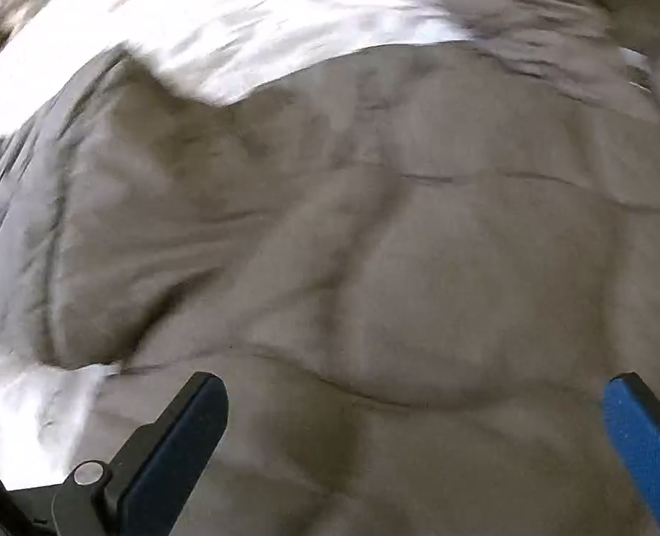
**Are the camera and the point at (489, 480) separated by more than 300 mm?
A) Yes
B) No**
B)

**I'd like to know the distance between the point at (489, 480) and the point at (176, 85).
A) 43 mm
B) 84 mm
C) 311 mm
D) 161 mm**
C)

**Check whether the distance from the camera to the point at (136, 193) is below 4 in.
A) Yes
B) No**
B)

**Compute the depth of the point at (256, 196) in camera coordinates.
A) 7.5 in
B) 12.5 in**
A)

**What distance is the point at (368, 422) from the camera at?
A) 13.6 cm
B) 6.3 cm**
A)

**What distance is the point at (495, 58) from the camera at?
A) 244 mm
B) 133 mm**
A)

